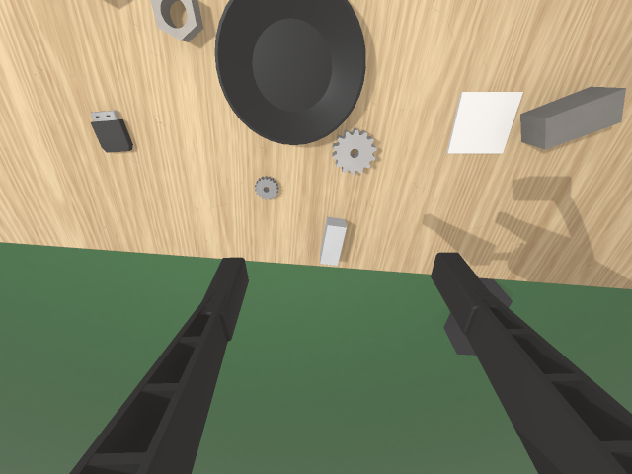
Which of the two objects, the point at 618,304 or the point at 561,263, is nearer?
the point at 561,263

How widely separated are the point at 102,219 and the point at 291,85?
32.9 centimetres

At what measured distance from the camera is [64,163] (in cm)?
35.9

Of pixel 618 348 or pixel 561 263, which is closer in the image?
pixel 561 263

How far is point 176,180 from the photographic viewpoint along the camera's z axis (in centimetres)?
37.1

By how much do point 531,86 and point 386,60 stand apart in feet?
0.559

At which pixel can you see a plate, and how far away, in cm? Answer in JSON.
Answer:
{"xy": [290, 66], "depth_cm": 30.3}

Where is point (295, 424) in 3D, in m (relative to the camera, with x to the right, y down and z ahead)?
(-0.177, 1.635, 2.426)

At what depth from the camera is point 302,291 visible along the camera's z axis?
1.660m

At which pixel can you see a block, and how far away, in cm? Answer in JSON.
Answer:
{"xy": [573, 117], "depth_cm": 29.4}

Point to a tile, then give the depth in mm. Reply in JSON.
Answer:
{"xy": [483, 121], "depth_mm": 331}

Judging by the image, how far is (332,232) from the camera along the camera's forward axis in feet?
1.249

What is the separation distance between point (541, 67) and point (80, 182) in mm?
580

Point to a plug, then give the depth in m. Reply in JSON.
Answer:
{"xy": [111, 131], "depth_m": 0.331}

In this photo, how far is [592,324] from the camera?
1.807 metres

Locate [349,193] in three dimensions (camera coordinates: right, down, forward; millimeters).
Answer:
(45, -60, 381)

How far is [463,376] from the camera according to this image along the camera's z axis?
2087 millimetres

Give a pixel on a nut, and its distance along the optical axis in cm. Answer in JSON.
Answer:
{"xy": [169, 25], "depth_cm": 27.2}

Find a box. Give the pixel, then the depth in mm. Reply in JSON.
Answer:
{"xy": [333, 241], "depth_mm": 388}

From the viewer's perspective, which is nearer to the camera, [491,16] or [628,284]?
[491,16]

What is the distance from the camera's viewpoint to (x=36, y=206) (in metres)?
0.390

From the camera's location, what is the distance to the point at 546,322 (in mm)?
1797

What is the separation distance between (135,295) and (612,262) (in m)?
2.010
